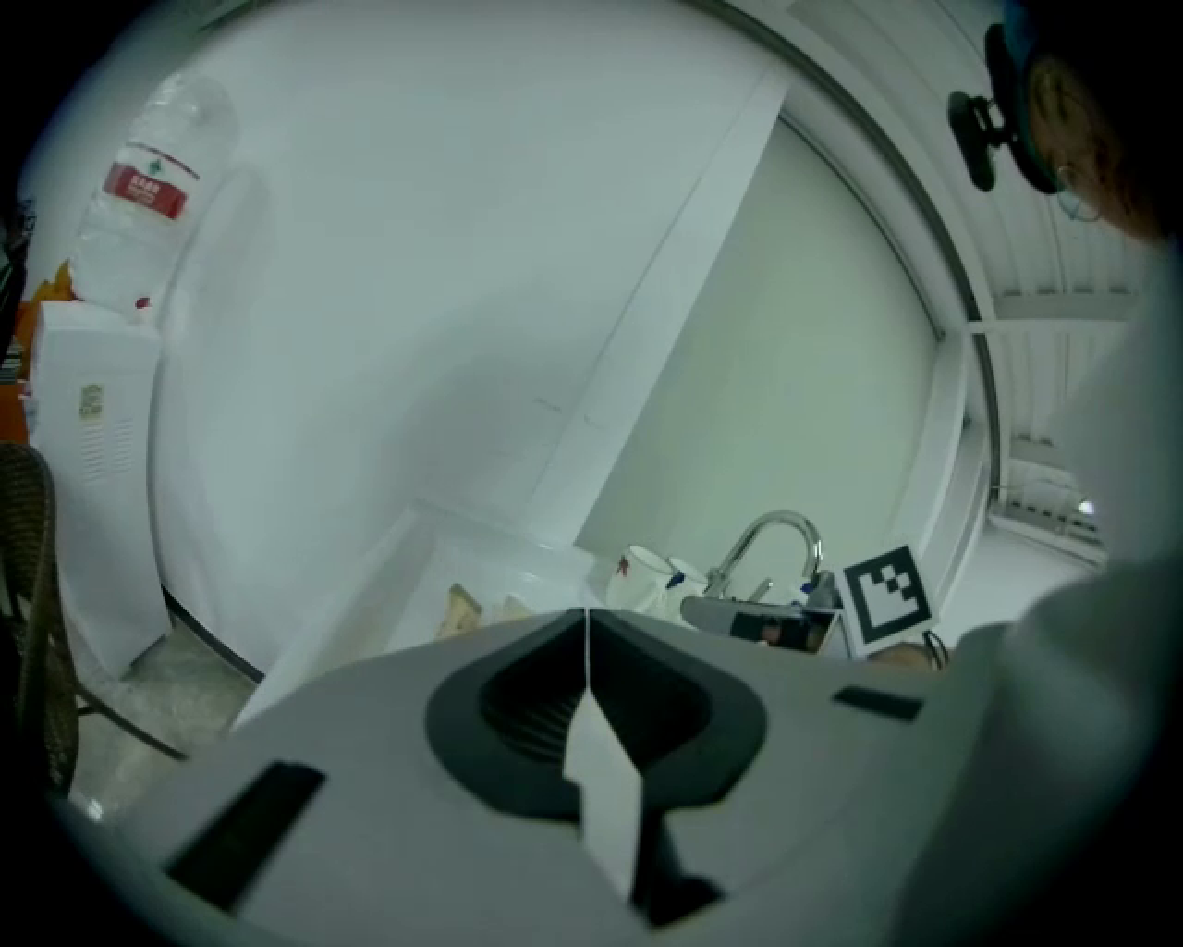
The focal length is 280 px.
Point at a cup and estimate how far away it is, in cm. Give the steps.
Pixel: (642, 574)
Endpoints: (614, 573), (665, 590)
Apparent size = √((665 - 614)² + (590 - 573)²) = 54 px
True size ≈ 7.5 cm
Distance from the camera = focal length · true size / apparent size = 280 · 7.5 / 54 = 38.9 cm
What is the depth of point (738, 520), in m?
0.693
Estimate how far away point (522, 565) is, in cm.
39.3
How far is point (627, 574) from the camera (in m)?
0.374
